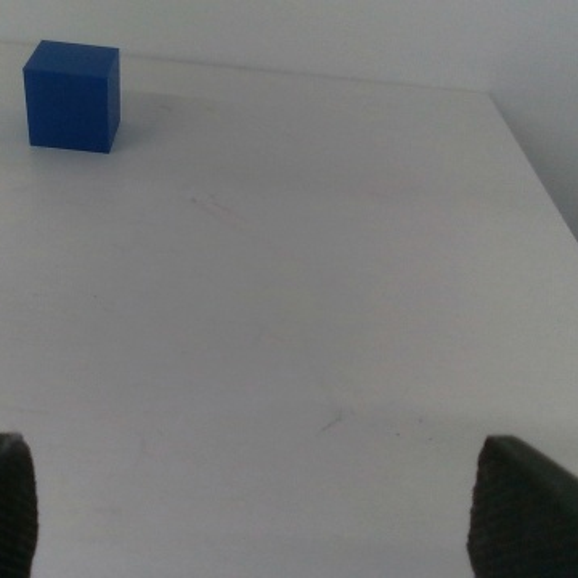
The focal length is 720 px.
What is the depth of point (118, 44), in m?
0.606
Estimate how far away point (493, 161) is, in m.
0.525
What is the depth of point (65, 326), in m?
0.341
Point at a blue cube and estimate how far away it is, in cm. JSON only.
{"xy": [71, 71], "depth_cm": 44.1}
